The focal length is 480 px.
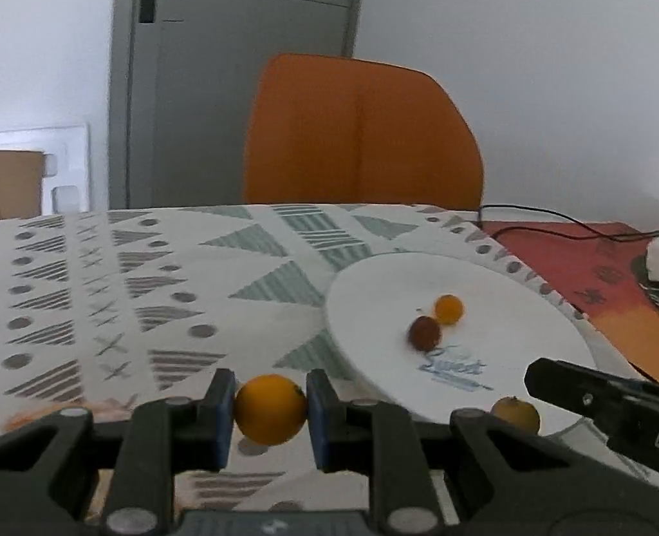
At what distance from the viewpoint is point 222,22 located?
1.474 metres

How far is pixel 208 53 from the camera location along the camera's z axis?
1.510m

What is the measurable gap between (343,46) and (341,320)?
165.5 cm

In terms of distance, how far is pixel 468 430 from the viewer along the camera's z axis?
9.3 cm

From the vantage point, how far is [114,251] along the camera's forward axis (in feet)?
1.308

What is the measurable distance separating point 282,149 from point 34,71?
1149 millimetres

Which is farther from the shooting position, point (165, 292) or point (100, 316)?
point (165, 292)

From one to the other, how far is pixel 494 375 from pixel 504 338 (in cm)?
4.4

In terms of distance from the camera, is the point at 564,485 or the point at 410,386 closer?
the point at 564,485

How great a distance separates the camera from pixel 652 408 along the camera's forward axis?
0.135 m

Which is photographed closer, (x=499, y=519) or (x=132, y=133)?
(x=499, y=519)

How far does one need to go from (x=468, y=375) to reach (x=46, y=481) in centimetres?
31.4

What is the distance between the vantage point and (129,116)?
1494 millimetres

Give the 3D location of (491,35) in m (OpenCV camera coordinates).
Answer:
(0.445, -0.610, 1.119)

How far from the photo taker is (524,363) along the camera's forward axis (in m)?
0.348

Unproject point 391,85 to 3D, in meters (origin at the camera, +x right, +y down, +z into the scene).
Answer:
(0.123, -0.343, 0.858)

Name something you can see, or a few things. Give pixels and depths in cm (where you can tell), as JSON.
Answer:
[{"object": "white plate", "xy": [504, 288], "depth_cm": 40.0}, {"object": "brown fruit", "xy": [515, 413]}, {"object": "orange chair", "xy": [361, 133], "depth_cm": 85.1}, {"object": "round orange", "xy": [272, 417], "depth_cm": 12.8}, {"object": "dark red fruit", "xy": [425, 333], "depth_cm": 34.4}]

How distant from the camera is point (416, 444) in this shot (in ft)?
0.283
